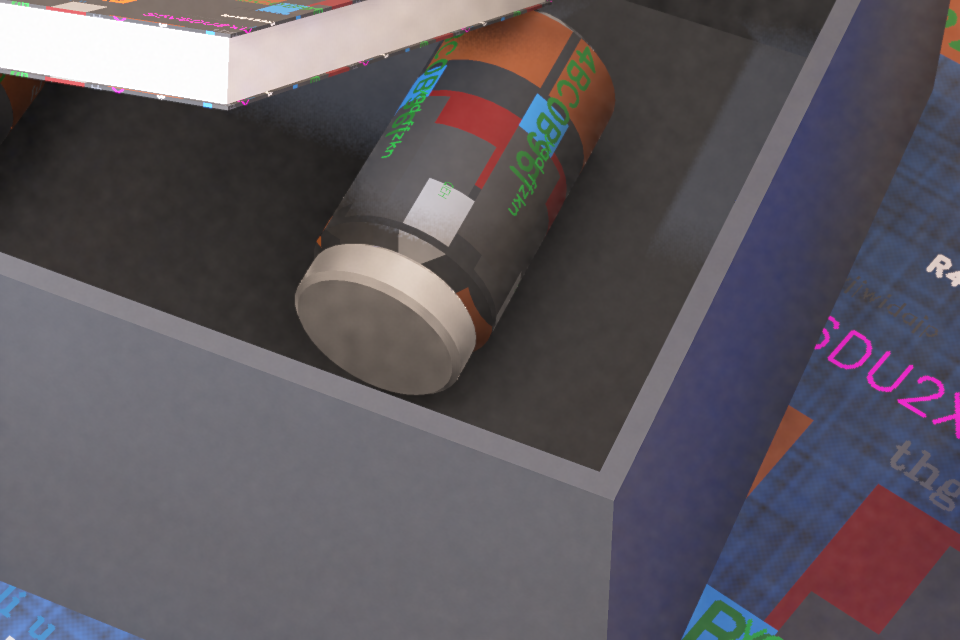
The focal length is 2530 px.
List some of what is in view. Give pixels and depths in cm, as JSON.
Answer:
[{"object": "jar", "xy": [455, 202], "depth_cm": 76.7}]

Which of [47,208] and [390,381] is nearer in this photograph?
[390,381]

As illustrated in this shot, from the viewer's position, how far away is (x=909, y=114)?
2.743 ft

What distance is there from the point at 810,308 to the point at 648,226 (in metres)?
0.08

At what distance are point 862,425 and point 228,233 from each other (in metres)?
0.22

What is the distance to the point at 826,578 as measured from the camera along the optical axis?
759 millimetres

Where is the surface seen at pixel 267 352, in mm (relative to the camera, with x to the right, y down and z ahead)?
(-51, 8, 602)

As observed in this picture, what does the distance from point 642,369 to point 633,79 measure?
0.12 m

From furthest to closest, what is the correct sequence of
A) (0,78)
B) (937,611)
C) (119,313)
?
1. (0,78)
2. (937,611)
3. (119,313)

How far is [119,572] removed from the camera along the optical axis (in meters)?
0.72

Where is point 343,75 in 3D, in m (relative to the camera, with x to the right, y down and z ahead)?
(-0.047, -0.085, 0.877)

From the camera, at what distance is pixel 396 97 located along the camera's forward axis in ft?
2.86

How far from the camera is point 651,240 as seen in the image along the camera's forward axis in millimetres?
832

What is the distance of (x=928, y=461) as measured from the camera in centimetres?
78.3

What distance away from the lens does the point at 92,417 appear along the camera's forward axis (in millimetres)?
655

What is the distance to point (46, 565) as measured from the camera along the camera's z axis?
73.9 cm

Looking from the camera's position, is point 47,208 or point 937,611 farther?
point 47,208

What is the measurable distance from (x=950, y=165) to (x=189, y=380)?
33.6cm
